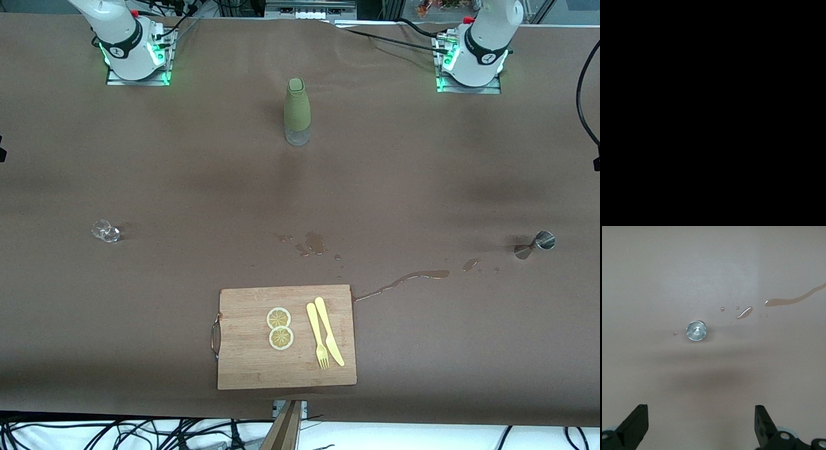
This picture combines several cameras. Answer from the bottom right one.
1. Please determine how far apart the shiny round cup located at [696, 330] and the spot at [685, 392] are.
8.0 in.
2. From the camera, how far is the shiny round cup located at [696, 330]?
21.5 in.
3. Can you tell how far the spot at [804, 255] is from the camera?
20.5 in.
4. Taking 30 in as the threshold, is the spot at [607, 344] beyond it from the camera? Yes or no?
No.
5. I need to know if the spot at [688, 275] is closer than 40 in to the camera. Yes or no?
Yes.
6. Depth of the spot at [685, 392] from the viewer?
22.7 in.
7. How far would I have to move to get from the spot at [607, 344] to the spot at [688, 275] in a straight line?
12.6 in.
